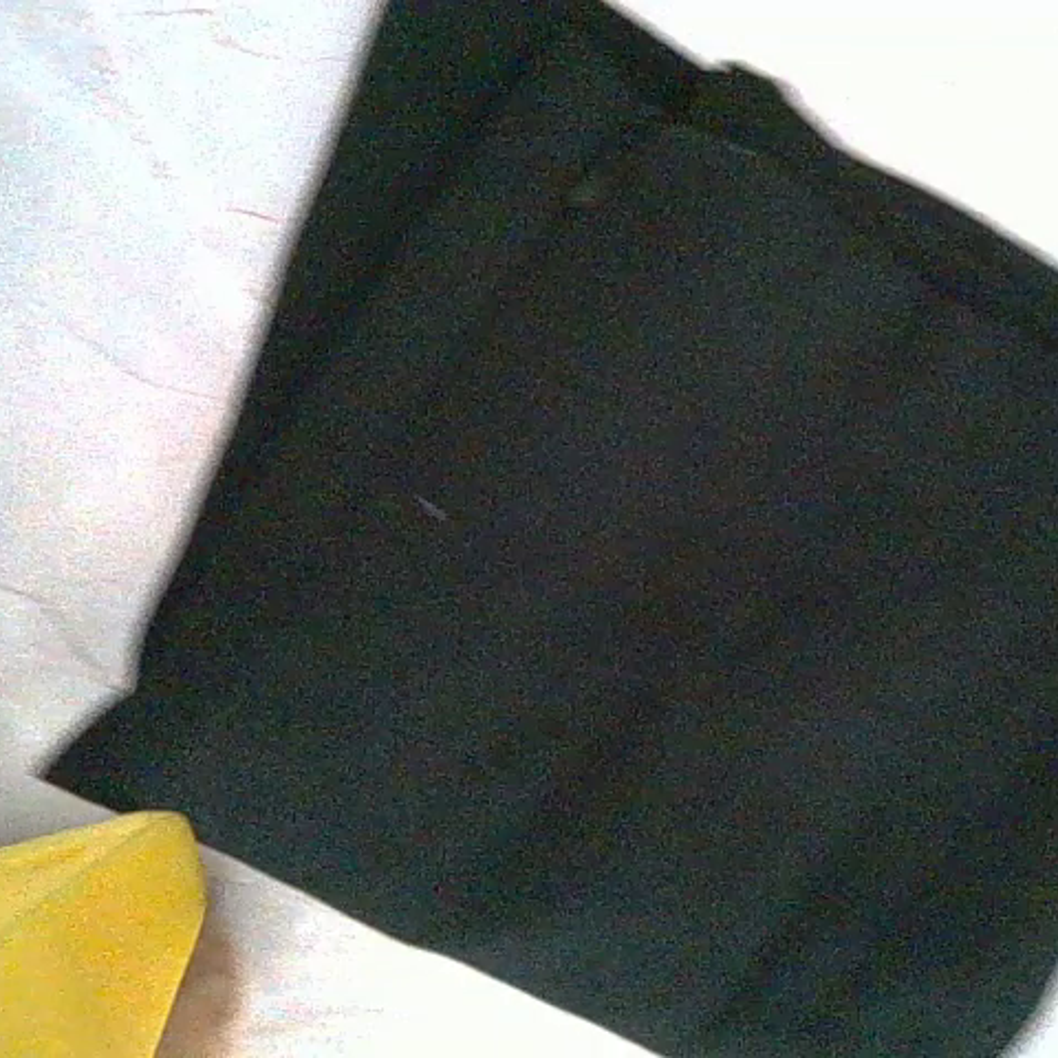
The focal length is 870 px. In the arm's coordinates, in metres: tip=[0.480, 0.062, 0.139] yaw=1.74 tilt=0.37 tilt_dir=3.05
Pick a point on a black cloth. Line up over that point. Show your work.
Black cloth: pixel (706, 560)
Spot straight below the gripper: (589, 665)
Gap right in the image ≈ 0.024 m
Gap up in the image ≈ 0.021 m
Image right, in the arm's axes = (cos(yaw), sin(yaw)) = (cos(1.74), sin(1.74)) = (-0.168, 0.986)
Image up, in the arm's axes = (-sin(yaw), cos(yaw)) = (-0.986, -0.168)
Move = gap right × image right + gap up × image up = 0.024 × (-0.168, 0.986) + 0.021 × (-0.986, -0.168) = (-0.025, 0.020) m
Goal = tip + move = (0.480, 0.062) + (-0.025, 0.020) = (0.455, 0.082) m
Length of the move = √((-0.025)² + 0.020²) = 0.032 m
Already lined up (within 0.02 m)? 0.032 ≥ 0.02, so no
